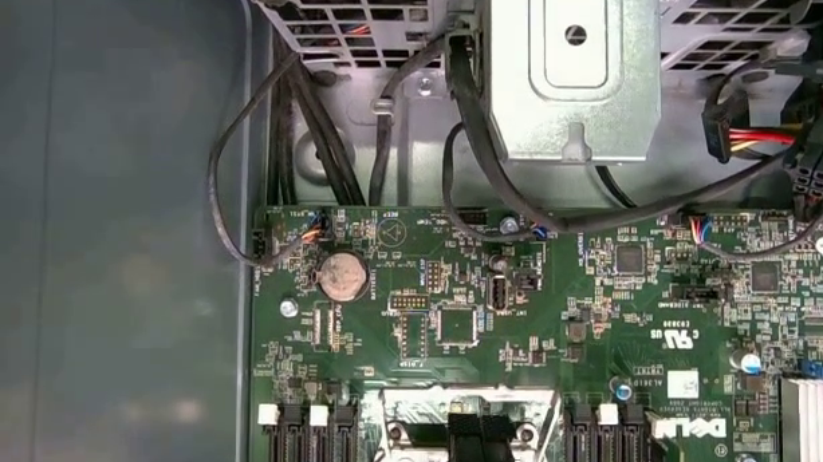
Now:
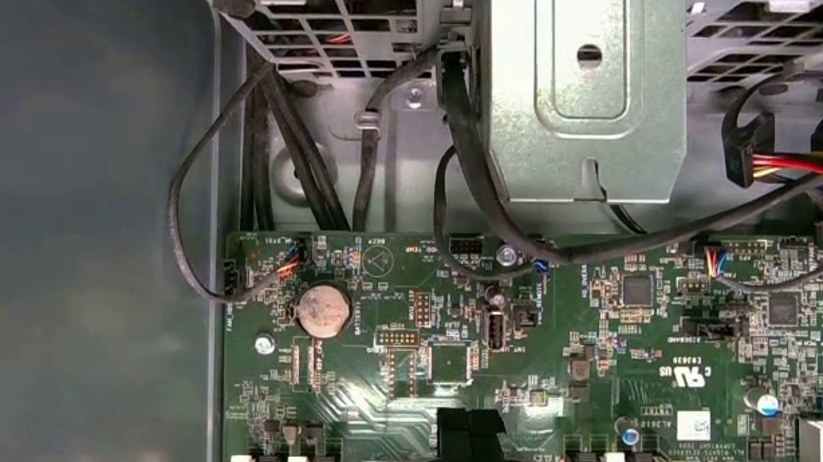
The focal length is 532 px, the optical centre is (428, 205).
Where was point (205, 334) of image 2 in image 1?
[236, 296]
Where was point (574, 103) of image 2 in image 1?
[563, 75]
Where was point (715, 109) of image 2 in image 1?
[701, 95]
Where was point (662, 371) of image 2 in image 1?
[653, 334]
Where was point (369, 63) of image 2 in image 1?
[384, 53]
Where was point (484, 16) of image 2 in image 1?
[485, 3]
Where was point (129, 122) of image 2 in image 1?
[178, 97]
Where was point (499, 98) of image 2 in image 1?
[498, 71]
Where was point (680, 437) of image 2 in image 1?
[670, 395]
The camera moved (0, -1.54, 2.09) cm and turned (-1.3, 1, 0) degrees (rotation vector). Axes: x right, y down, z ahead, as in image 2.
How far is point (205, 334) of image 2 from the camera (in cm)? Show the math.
Match in image 1: (236, 296)
Lens distortion: small
Without the rotation = (236, 296) rotated by (1.3, -1, 0) degrees = (226, 284)
Parallax in y = 284 - 334 = -50 px
Pixels from centre = 284 - 205 = 79 px
Depth = (focal length * move down - pixels from centre * move ahead) / parallax = (532 * (-1.54) - 79 * 2.09) / (-50) = (-819.28 - 165.11) / (-50) = -984.39 / (-50) = 19.7 cm
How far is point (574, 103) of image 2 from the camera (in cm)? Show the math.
Match in image 1: (563, 75)
Lens distortion: small
Without the rotation = (563, 75) rotated by (1.3, -1, 0) degrees = (554, 63)
Parallax in y = 63 - 103 = -40 px
Pixels from centre = 63 - 205 = -142 px
Depth = (focal length * move down - pixels from centre * move ahead) / parallax = (532 * (-1.54) - (-142) * 2.09) / (-40) = (-819.28 - (-296.78)) / (-40) = -522.5 / (-40) = 13.1 cm
